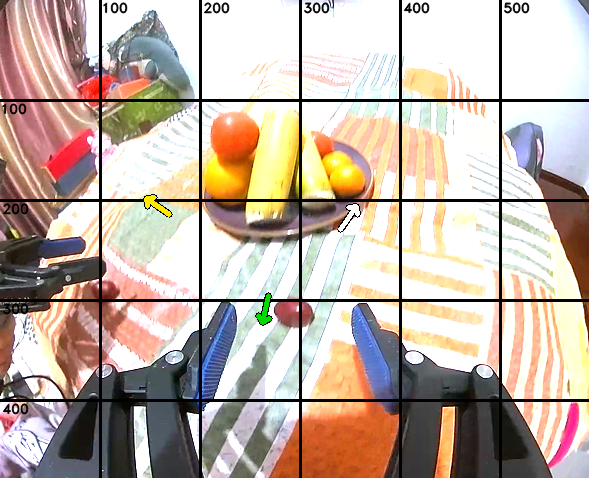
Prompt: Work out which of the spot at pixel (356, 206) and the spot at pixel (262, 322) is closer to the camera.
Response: The spot at pixel (262, 322)

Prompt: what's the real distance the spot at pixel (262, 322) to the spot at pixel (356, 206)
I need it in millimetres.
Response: About 133 millimeters

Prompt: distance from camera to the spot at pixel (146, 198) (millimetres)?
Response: About 297 millimeters

